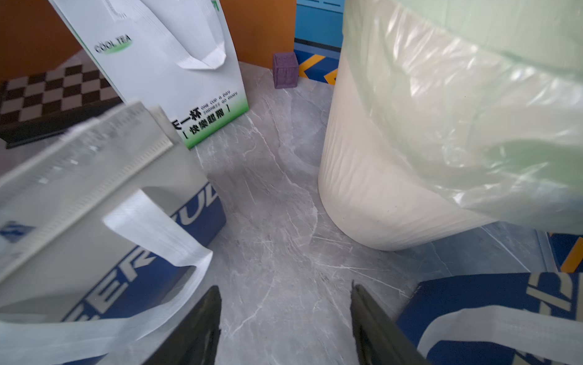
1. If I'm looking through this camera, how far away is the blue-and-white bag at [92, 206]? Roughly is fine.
Maybe 0.11 m.
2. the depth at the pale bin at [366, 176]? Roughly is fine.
The pale bin at [366, 176] sits about 0.22 m away.
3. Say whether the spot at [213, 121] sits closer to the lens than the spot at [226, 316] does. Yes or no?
No
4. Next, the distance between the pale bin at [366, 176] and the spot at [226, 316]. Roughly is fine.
My estimate is 0.26 m.
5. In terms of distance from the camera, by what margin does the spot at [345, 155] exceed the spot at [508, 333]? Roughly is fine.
It's 0.08 m farther away.
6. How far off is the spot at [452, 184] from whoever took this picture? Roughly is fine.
That's 0.13 m.
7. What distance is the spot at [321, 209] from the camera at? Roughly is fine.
It's about 0.38 m away.
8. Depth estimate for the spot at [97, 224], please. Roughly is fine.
It's 0.12 m away.
